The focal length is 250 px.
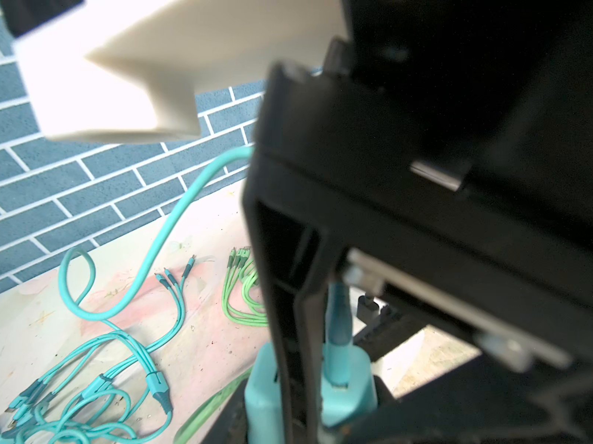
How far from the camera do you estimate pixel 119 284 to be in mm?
376

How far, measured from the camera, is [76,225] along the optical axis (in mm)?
464

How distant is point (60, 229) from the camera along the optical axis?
454 millimetres

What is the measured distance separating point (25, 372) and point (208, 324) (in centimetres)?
21.9

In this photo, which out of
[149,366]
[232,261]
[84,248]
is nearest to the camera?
[149,366]

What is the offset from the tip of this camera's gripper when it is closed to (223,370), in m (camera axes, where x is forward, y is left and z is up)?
(0.155, 0.077, -0.082)

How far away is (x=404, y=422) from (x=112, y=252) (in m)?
0.520

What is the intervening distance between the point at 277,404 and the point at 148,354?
10.66 inches

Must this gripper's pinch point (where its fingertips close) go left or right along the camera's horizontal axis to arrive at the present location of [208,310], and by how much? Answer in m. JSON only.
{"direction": "left", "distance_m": 0.112}

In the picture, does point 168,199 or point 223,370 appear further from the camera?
point 168,199

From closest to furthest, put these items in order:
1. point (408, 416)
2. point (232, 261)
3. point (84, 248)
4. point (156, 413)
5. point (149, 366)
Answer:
point (408, 416), point (156, 413), point (149, 366), point (232, 261), point (84, 248)

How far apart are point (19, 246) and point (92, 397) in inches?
13.55

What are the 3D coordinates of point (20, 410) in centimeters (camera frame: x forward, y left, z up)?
(25.7, 28.6, -18.2)

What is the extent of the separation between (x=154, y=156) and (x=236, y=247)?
0.814 feet

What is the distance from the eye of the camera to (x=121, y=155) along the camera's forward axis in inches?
18.09

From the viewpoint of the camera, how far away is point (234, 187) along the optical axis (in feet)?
1.746

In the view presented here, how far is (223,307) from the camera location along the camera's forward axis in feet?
1.000

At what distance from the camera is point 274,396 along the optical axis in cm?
7.0

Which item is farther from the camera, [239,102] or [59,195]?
[239,102]

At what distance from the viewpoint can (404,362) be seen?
21.2cm

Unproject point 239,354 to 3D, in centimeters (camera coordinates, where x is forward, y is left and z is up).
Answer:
(25.4, 5.9, -13.0)

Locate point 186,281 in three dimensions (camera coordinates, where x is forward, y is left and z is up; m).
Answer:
(0.353, 0.153, -0.079)

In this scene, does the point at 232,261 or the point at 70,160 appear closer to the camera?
the point at 232,261

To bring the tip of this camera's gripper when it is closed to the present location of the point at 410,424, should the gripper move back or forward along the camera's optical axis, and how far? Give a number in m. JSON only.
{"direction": "back", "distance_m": 0.042}

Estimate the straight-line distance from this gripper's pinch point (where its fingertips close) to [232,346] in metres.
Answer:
0.200

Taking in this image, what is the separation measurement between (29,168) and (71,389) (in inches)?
12.72

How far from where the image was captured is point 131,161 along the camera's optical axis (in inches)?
18.48
